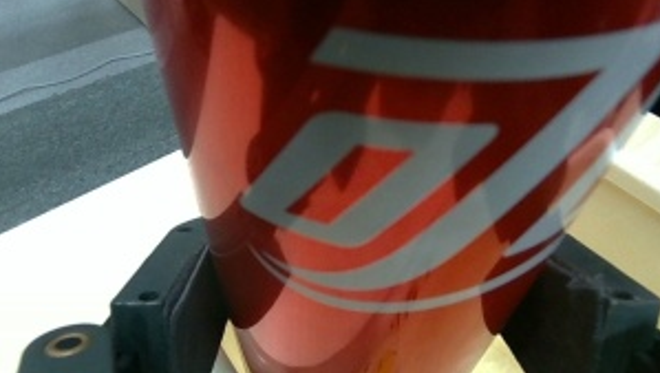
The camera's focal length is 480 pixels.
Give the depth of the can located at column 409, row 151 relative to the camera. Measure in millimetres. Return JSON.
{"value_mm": 42}
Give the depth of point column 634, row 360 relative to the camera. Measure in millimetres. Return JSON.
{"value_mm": 67}
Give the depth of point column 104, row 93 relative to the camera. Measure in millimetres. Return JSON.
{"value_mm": 1375}
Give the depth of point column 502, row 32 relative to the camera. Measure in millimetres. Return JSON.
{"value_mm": 34}
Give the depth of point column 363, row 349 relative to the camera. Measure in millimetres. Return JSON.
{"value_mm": 67}
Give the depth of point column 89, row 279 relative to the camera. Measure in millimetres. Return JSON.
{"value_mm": 283}
